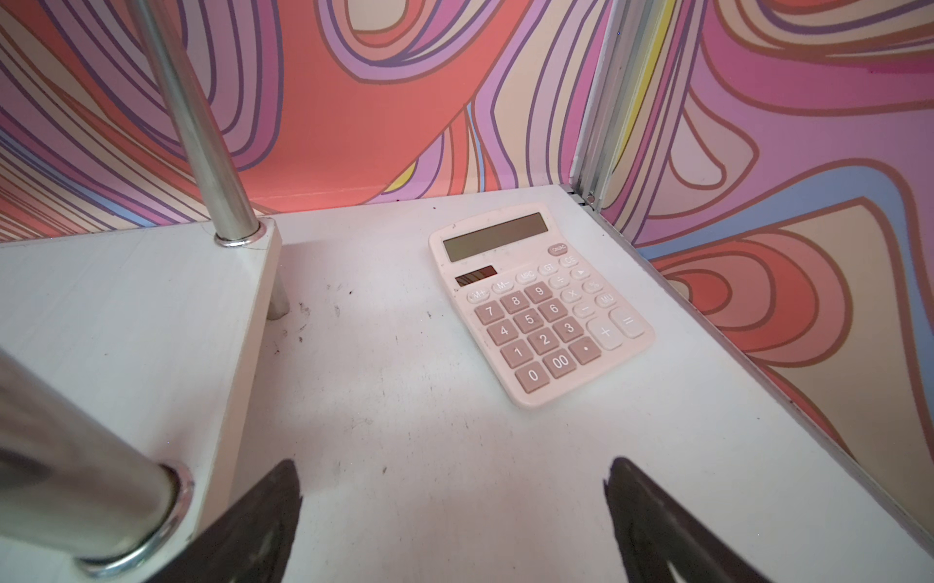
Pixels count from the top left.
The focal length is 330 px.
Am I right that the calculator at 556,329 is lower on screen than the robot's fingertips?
no
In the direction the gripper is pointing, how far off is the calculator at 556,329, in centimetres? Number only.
13.6
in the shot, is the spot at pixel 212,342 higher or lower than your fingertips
higher
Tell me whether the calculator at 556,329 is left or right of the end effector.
right
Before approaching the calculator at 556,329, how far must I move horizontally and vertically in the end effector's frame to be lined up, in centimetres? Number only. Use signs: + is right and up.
(7.4, -4.0)
